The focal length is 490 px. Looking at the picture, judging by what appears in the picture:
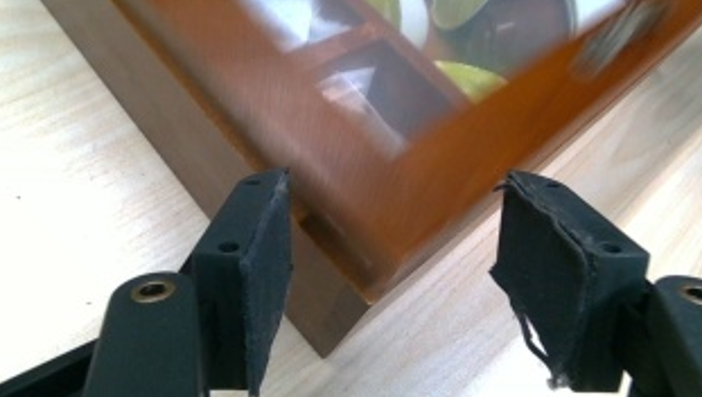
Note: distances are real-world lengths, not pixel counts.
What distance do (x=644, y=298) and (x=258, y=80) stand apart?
92mm

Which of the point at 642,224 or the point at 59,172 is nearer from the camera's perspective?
the point at 59,172

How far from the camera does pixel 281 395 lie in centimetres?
14.1

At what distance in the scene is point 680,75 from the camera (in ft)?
0.925

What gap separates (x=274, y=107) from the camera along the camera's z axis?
0.113 meters

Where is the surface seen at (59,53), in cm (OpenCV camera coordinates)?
(-10.9, -5.5, 18.3)

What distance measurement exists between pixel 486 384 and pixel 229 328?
0.110 meters

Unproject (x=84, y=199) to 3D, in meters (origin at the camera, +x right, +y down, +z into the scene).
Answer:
(-0.085, 0.000, 0.157)

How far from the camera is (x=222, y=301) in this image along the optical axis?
0.248 ft

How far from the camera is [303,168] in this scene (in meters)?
0.099

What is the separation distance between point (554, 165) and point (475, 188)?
0.373ft

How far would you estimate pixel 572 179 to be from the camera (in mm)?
215

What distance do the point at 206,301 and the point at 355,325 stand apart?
54 mm

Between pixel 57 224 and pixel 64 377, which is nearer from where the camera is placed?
pixel 64 377

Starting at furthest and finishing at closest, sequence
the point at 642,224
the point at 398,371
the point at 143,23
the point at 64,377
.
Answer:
the point at 642,224
the point at 398,371
the point at 143,23
the point at 64,377

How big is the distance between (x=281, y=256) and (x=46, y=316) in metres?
0.086

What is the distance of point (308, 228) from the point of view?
0.325 feet

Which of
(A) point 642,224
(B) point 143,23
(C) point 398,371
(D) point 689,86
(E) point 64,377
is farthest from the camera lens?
(D) point 689,86

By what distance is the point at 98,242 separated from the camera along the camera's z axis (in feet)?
0.495

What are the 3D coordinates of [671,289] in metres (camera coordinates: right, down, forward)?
(0.043, 0.012, 0.065)

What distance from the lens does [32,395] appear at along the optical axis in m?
0.066

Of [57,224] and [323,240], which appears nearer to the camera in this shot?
[323,240]

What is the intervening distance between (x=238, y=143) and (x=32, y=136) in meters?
0.092
